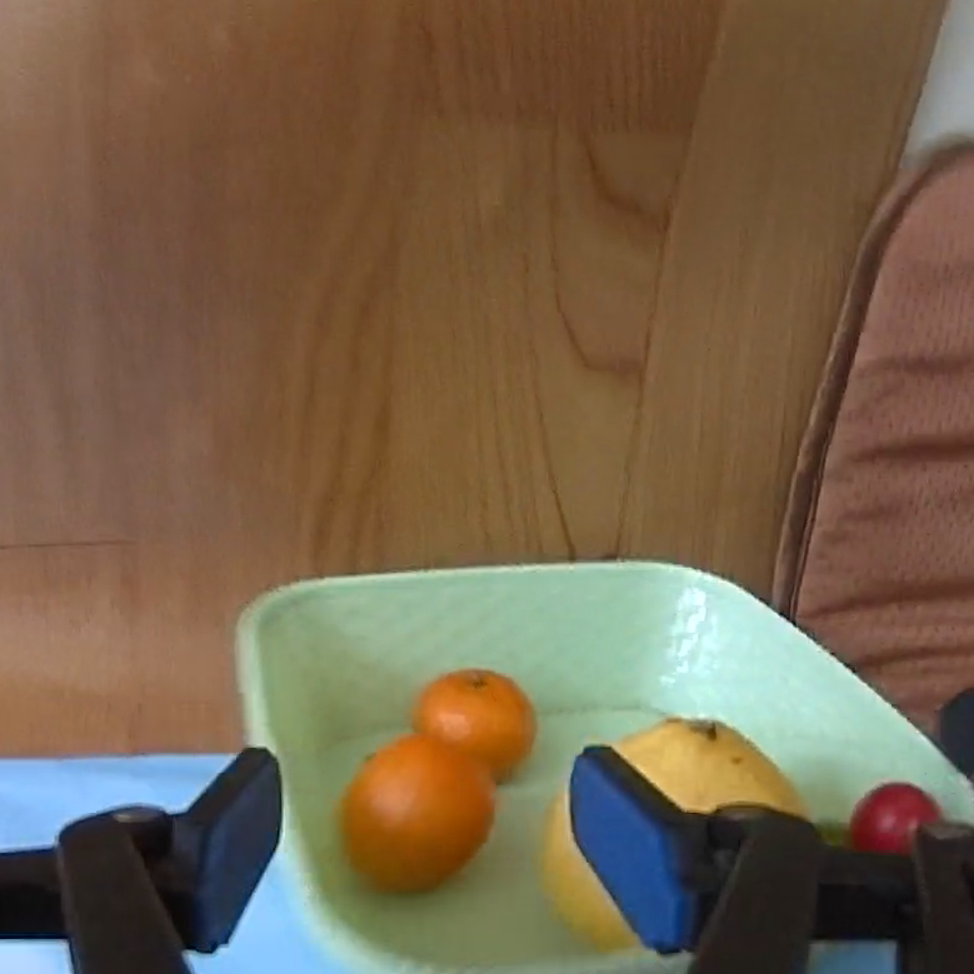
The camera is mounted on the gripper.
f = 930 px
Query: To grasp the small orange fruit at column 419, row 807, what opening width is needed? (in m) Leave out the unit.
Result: 0.035
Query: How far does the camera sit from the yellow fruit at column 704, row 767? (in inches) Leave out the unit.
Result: 7.8
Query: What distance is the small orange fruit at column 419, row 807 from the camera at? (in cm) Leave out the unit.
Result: 22.3
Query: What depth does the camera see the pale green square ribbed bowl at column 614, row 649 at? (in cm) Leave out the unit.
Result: 32.3
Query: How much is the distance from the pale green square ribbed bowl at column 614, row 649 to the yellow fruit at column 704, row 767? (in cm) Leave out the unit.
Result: 12.6
